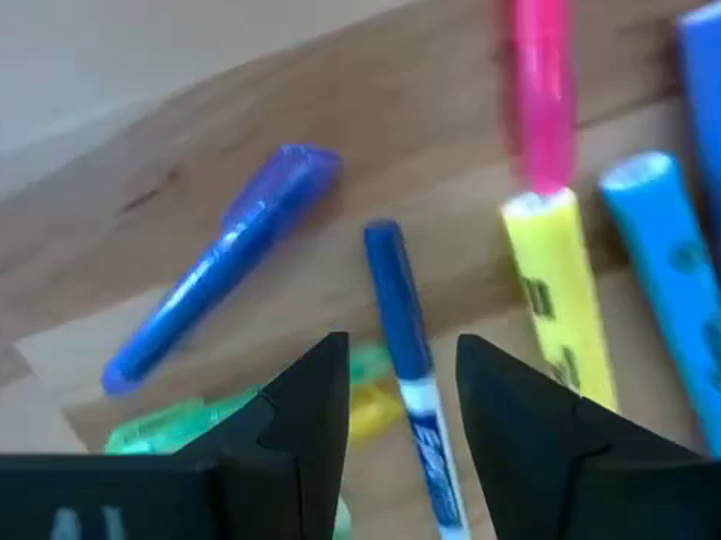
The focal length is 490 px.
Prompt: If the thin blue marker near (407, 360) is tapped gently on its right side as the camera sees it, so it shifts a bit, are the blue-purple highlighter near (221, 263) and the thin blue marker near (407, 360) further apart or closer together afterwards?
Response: closer together

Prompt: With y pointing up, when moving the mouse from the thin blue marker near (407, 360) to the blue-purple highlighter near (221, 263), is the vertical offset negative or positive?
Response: positive

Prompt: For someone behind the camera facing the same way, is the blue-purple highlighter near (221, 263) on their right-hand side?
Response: no

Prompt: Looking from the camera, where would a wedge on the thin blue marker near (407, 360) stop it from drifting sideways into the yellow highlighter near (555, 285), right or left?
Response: right

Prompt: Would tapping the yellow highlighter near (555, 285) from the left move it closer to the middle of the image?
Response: no

